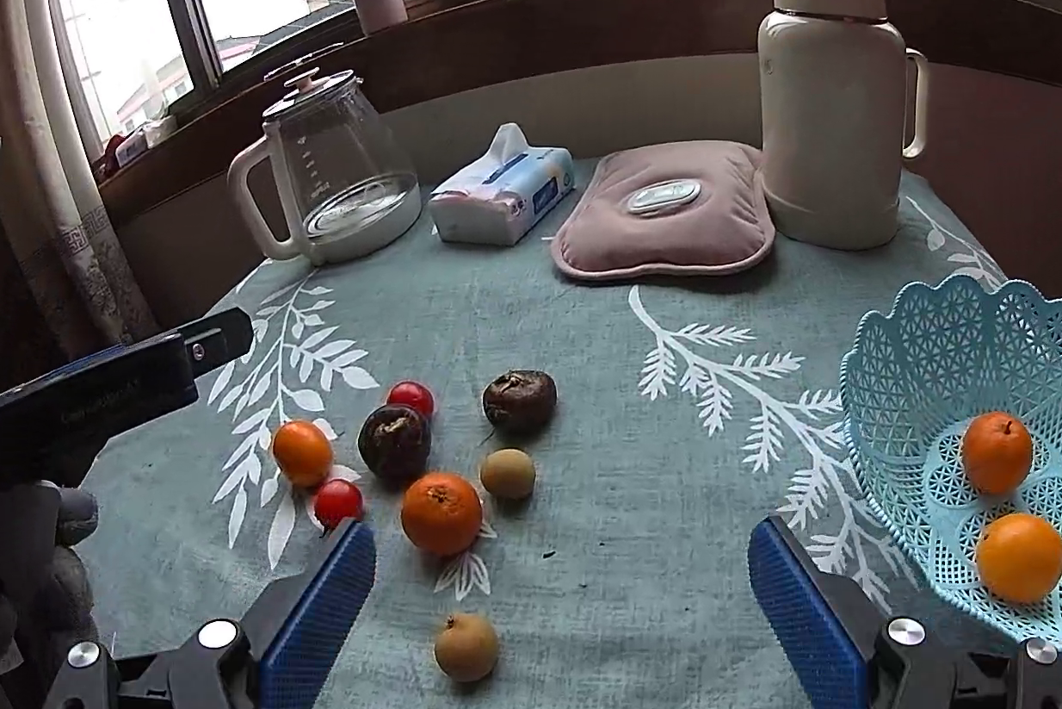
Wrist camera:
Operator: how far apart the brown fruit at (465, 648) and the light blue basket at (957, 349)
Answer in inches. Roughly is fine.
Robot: 11 inches.
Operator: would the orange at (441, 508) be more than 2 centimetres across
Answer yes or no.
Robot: Yes.
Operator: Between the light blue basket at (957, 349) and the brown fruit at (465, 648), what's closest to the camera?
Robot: The brown fruit.
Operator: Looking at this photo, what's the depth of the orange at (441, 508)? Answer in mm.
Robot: 230 millimetres.
